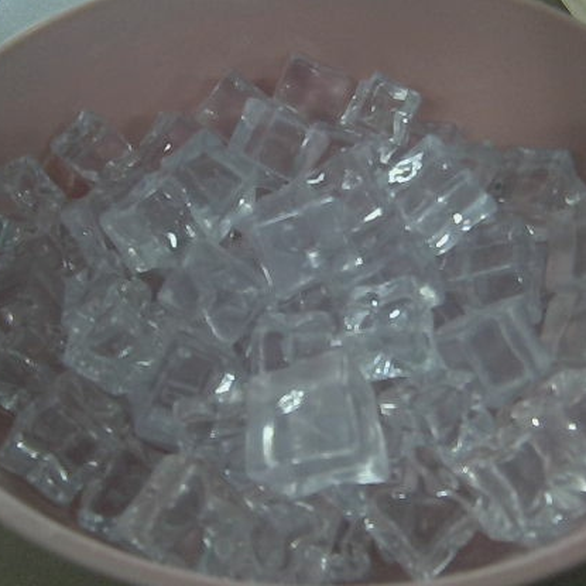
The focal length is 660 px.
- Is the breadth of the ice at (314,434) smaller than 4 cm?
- yes
